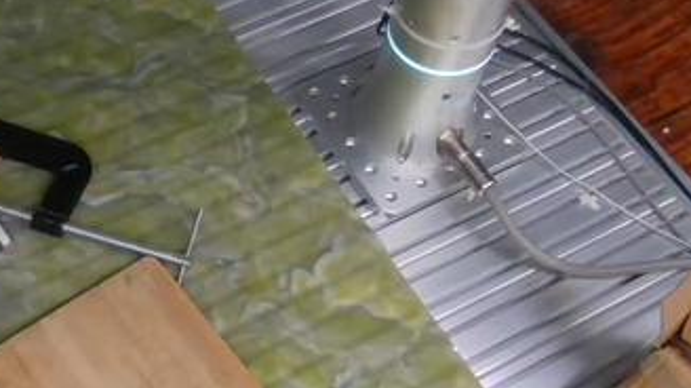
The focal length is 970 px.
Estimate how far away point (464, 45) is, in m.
1.042
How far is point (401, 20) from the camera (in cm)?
106.2
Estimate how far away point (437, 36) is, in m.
1.037
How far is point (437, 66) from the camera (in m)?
1.074
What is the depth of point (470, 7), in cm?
99.3
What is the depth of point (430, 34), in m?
1.038
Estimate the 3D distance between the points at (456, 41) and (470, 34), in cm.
1.6
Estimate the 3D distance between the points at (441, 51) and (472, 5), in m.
0.072
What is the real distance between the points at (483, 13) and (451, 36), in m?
0.041
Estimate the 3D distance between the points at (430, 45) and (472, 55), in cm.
5.2
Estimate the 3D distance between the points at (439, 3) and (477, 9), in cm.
3.9
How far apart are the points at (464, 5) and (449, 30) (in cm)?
3.7
